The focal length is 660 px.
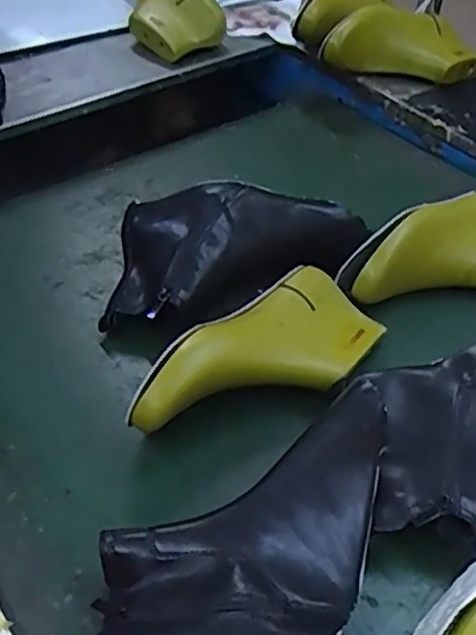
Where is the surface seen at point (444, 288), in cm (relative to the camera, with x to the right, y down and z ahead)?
(21.6, -3.1, 69.2)

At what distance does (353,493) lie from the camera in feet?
1.55

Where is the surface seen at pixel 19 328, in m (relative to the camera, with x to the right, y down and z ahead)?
(-0.214, 0.011, 0.652)

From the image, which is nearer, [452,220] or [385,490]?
[385,490]

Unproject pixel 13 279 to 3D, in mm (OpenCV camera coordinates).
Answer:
(-237, -39, 707)

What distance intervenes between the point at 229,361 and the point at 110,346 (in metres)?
0.15

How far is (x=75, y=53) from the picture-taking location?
1029 mm

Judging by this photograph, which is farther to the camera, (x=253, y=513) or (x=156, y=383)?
(x=156, y=383)

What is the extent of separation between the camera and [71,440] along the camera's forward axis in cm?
56.5

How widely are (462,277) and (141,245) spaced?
0.33 meters

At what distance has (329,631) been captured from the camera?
396 mm

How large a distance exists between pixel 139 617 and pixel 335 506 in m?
0.15

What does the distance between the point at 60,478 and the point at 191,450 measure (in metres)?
0.11

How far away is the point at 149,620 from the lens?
419mm

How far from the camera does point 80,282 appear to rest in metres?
0.72

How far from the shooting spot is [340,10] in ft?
3.26

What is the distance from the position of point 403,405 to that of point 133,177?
473mm

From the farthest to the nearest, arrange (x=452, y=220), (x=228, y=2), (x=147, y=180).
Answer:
1. (x=228, y=2)
2. (x=147, y=180)
3. (x=452, y=220)

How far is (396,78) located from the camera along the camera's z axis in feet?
3.29

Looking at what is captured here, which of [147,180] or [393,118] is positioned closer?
[147,180]

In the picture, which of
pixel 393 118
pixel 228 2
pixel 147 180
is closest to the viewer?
pixel 147 180

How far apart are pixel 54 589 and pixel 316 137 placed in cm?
68.3

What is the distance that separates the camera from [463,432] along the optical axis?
51.0 cm
